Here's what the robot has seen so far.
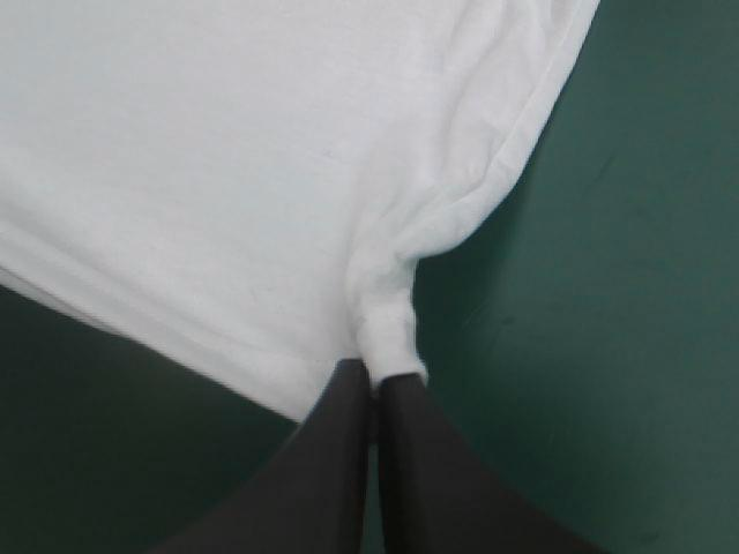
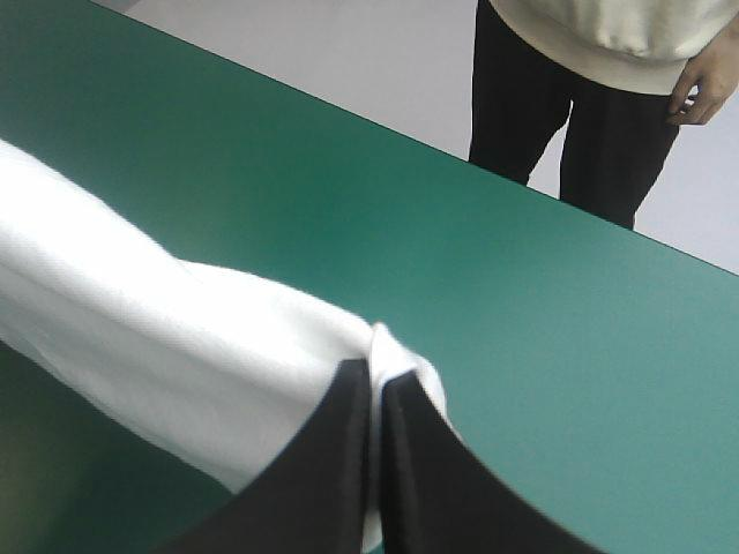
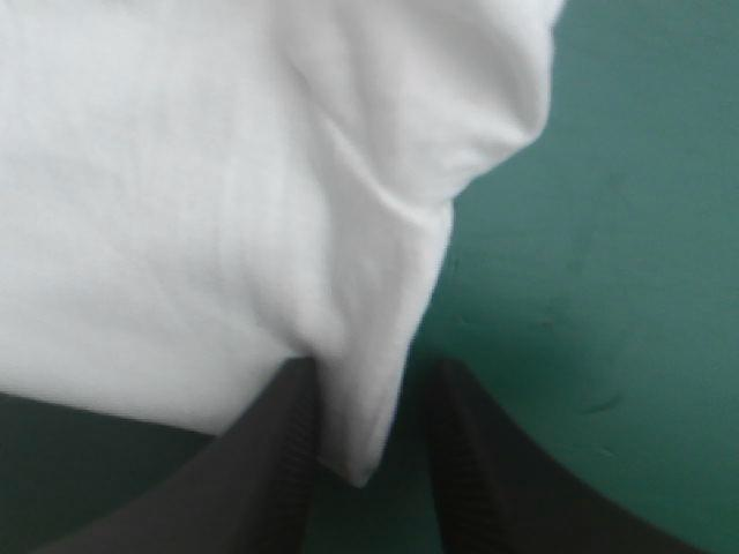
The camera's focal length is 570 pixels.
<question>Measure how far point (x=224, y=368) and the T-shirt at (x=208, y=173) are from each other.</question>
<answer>4.0cm</answer>
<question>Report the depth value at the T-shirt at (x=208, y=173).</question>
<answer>11.0cm</answer>
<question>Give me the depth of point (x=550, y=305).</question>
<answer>12.0cm</answer>
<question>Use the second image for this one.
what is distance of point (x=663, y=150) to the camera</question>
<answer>93.7cm</answer>
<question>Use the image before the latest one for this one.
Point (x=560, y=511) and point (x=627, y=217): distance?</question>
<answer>73.1cm</answer>
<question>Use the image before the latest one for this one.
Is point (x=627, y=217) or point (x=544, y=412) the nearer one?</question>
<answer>Point (x=544, y=412)</answer>
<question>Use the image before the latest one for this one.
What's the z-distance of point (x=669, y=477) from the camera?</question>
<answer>49.0cm</answer>
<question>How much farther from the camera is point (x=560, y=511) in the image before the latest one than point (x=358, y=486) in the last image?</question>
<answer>34.5cm</answer>
